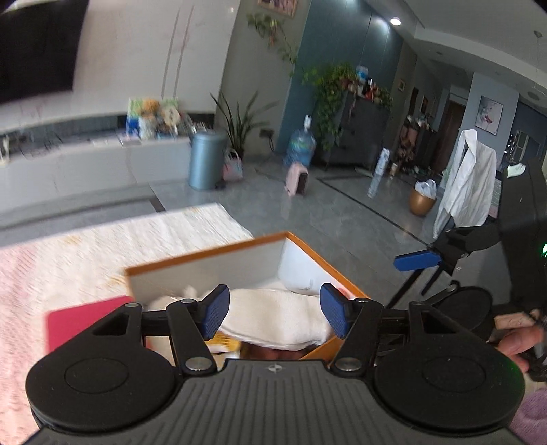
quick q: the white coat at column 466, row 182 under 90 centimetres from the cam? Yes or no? yes
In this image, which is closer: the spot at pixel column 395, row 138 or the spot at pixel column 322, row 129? the spot at pixel column 322, row 129
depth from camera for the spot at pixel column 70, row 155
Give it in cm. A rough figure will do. about 113 centimetres
